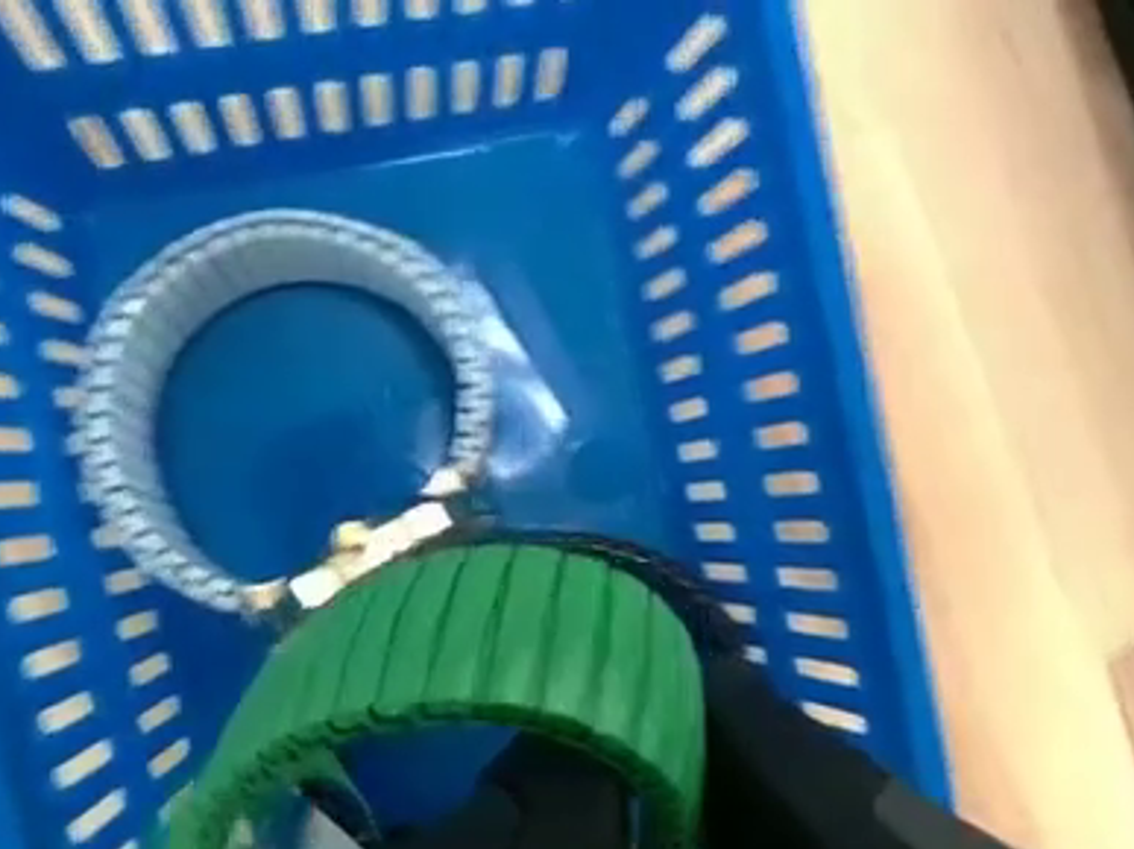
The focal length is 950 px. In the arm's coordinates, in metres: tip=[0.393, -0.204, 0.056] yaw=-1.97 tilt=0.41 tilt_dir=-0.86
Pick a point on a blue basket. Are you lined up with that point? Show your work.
Blue basket: pixel (572, 136)
Spot straight below the gripper: (561, 641)
Error right in the image ≈ 0.001 m
Error up in the image ≈ 0.088 m
Image right, in the arm's axes = (cos(yaw), sin(yaw)) = (cos(-1.97), sin(-1.97)) = (-0.389, -0.921)
Image up, in the arm's axes = (-sin(yaw), cos(yaw)) = (0.921, -0.389)
Move = error right × image right + error up × image up = 0.001 × (-0.389, -0.921) + 0.088 × (0.921, -0.389) = (0.081, -0.035) m
Target = tip + move = (0.393, -0.204) + (0.081, -0.035) = (0.474, -0.239) m
Distance to move = √(0.081² + (-0.035)²) = 0.088 m
Lined up (within 0.02 m)? 0.088 ≥ 0.02, so no
